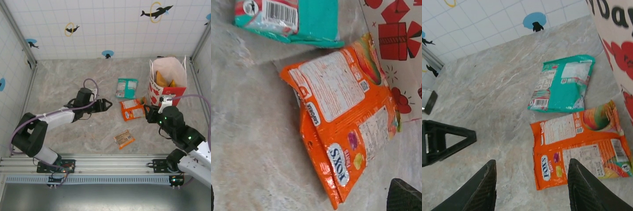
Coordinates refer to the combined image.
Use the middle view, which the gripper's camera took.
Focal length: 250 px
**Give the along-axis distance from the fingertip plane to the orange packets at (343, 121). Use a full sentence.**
The approach depth from the fingertips to the orange packets at (343, 121) is about 13.1 cm.

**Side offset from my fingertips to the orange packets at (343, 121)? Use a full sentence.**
The lateral offset of the orange packets at (343, 121) from the gripper fingertips is 4.2 cm to the right.

